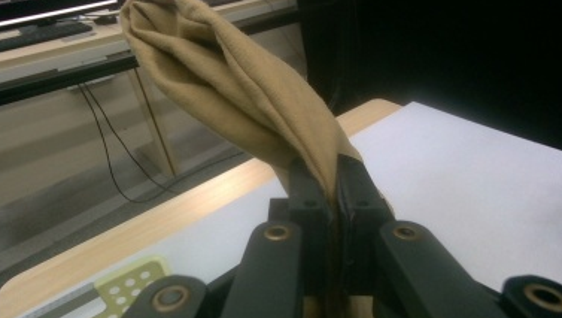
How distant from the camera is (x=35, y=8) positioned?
1.31 meters

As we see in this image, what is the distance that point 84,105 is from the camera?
1.27 m

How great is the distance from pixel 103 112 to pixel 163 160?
0.39 m

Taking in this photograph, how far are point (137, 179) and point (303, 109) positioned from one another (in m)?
1.72

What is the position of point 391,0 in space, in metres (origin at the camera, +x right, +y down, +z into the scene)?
(0.398, -0.569, 1.150)

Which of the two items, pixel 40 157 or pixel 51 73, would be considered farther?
pixel 40 157

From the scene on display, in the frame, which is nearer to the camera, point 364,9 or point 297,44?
point 364,9

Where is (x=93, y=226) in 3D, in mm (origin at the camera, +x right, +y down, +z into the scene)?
(-816, 292, 1428)

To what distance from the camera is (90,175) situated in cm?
172.3

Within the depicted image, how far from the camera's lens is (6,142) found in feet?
3.80

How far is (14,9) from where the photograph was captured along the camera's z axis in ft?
4.21

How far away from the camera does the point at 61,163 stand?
4.261 ft

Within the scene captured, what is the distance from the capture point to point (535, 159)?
52.3 cm

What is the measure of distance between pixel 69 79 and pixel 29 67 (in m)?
0.30

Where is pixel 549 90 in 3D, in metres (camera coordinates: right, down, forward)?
(0.700, -0.179, 0.813)

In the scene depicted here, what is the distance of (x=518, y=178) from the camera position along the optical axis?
1.603 feet

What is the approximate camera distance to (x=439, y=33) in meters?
1.03

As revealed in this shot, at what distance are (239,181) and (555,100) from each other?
0.84 metres

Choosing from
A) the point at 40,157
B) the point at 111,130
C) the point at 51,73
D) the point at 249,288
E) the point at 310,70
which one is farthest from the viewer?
the point at 310,70

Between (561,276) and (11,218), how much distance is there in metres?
1.95

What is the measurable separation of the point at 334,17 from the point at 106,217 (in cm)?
134.6

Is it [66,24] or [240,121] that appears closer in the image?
[240,121]

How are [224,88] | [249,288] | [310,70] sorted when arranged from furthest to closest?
[310,70]
[224,88]
[249,288]
